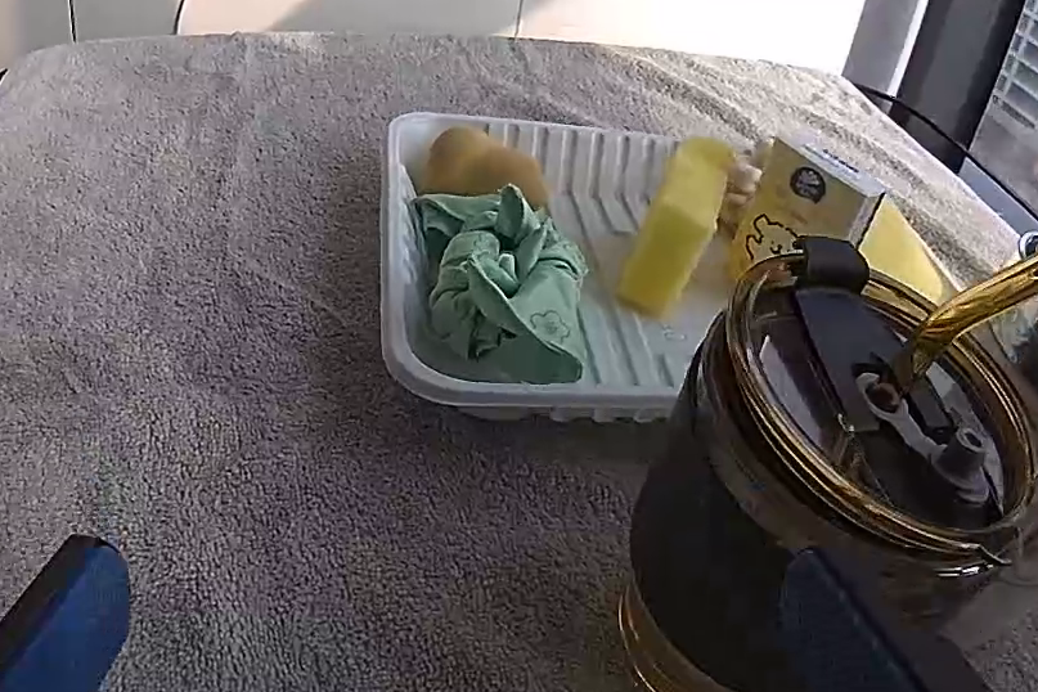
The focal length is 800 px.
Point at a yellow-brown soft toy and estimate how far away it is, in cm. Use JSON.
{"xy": [479, 161], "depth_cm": 35.5}
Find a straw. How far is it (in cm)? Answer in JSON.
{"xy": [1001, 299], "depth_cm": 13.0}
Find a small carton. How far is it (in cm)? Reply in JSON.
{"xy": [805, 200], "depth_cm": 31.3}
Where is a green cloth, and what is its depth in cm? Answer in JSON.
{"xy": [503, 291], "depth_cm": 28.1}
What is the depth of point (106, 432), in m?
0.251
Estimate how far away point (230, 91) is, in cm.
45.8
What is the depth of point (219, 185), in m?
0.376
